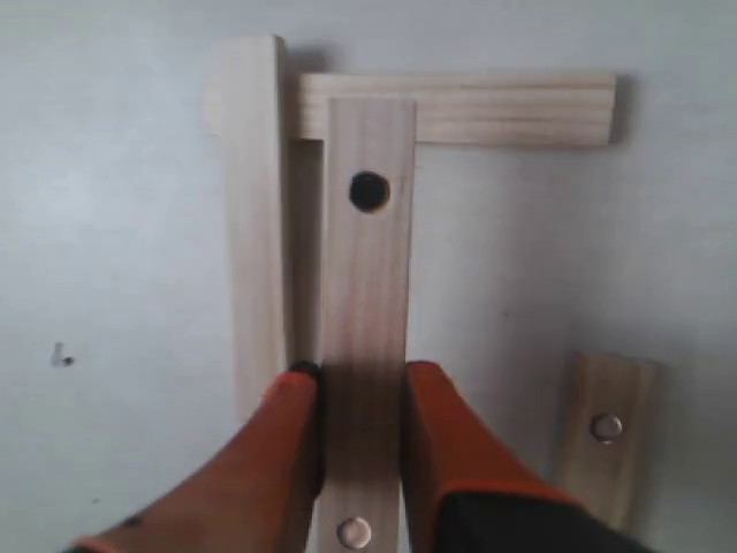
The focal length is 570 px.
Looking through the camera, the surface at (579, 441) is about 14.3 cm away.
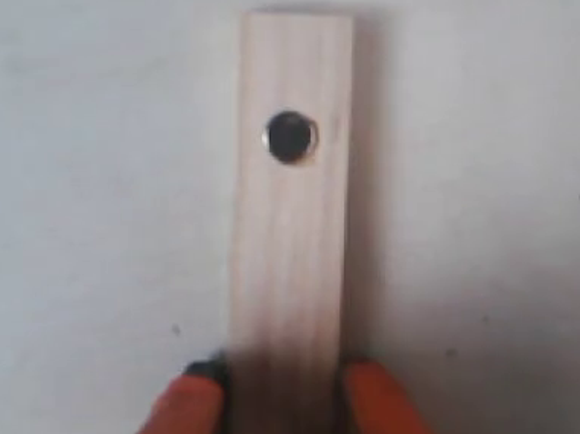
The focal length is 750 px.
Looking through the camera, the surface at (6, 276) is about 11.7 cm away.
